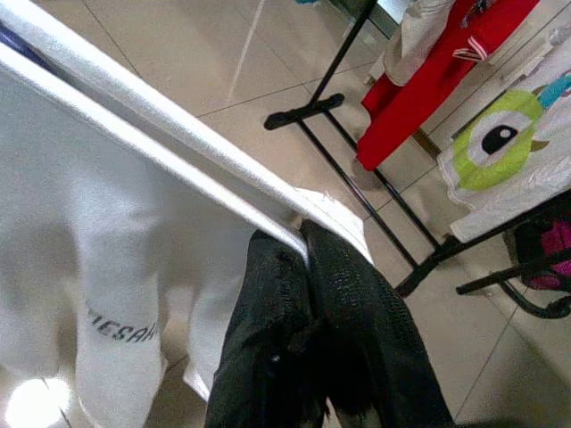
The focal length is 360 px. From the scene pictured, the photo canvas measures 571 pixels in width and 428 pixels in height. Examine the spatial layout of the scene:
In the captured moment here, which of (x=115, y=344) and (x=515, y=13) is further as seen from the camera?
(x=515, y=13)

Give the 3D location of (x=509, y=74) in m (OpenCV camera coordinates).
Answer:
(0.660, -0.399, 1.058)

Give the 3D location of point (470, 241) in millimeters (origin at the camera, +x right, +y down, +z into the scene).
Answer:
(470, 80, 915)

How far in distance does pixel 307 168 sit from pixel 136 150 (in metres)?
1.030

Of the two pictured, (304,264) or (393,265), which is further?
(393,265)

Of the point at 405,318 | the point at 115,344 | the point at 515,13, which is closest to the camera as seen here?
the point at 405,318

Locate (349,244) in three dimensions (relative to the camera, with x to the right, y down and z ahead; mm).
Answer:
(14, 8, 78)

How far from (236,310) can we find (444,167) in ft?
3.200

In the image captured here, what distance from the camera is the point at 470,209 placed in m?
0.863

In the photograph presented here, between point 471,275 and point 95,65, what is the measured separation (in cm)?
126.6

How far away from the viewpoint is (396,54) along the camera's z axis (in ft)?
2.693

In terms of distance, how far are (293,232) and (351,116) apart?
127.5 cm

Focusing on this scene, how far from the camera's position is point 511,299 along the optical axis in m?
1.161

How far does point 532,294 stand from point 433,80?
2.834ft

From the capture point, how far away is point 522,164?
0.763m

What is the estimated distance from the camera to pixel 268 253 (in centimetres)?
7.5

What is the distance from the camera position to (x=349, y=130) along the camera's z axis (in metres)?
1.245

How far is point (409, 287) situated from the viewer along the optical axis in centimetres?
98.8

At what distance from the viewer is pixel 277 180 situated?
0.082 meters

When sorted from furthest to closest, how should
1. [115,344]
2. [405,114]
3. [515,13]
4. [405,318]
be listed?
[405,114], [515,13], [115,344], [405,318]

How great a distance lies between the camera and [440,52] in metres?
0.755

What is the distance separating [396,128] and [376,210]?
31.4cm
